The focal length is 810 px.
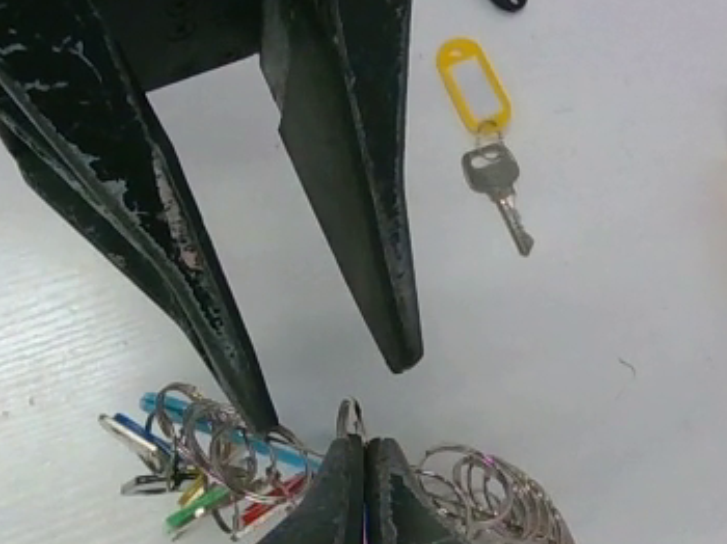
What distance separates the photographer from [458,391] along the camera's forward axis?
332mm

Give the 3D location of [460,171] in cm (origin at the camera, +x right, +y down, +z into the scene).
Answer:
(4.3, -4.4, 36.4)

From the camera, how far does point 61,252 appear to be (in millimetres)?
321

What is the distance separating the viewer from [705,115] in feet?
1.31

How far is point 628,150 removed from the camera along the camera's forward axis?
1.260 feet

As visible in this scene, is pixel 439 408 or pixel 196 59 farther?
pixel 439 408

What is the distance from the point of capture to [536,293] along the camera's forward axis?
35.3 cm

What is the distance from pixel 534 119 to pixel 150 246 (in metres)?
0.28

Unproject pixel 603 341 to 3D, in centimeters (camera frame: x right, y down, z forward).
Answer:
(10.5, 3.1, 35.2)

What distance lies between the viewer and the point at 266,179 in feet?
1.14

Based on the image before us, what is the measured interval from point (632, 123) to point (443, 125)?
9.4cm

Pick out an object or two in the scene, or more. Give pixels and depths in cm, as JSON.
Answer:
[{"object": "yellow tag", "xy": [474, 86], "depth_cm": 37.7}]

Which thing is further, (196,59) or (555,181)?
(555,181)

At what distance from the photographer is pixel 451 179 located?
14.25 inches

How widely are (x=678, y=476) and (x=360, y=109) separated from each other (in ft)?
0.88

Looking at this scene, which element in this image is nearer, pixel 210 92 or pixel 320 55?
pixel 320 55

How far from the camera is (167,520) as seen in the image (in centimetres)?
29.5

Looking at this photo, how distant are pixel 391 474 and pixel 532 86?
30.0 centimetres
